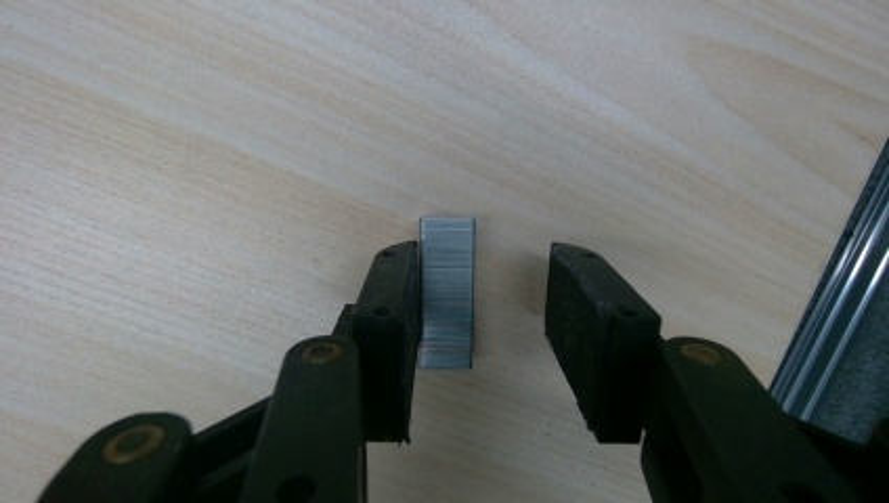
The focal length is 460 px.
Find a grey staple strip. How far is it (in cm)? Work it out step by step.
Location: (445, 233)
Edge pixels: (445, 368), (447, 219)
Size in pixels = √((447 − 445)² + (368 − 219)²) = 149 px
Actual size ≈ 3.6 cm
Depth = focal length × actual size / size in pixels = 460 × 3.6 / 149 = 11.1 cm
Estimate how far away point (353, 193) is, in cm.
10.9
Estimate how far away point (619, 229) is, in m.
0.113
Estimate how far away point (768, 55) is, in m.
0.110
